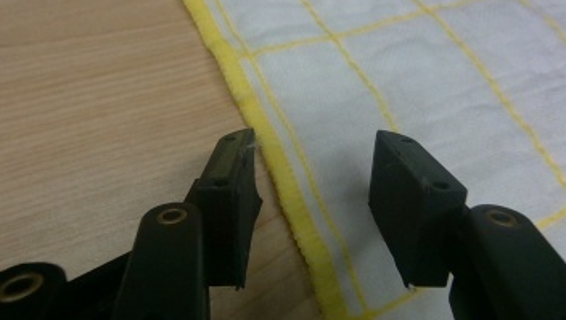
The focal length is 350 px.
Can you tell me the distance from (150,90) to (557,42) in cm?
17.2

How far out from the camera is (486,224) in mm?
66

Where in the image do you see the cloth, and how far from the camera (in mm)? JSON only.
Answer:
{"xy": [457, 58], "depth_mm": 142}

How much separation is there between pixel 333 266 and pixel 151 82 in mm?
92

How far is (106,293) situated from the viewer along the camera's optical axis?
0.207 ft

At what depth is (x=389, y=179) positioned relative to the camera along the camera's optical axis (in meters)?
0.085

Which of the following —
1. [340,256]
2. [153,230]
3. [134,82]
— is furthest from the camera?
[134,82]

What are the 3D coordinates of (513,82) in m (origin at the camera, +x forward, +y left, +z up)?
(0.138, -0.093, 0.031)

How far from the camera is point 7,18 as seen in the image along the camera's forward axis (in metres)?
0.142

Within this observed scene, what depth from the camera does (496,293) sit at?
0.178 ft

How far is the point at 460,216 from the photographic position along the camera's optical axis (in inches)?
2.78

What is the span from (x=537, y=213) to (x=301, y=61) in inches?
3.85

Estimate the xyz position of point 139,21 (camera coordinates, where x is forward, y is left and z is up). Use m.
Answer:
(0.144, 0.061, 0.058)

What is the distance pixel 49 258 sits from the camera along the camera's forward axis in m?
0.101

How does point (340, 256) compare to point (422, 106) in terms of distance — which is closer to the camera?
point (340, 256)

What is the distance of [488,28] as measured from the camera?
152 millimetres

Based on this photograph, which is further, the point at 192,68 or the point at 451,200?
the point at 192,68

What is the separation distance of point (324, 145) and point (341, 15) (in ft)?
0.218
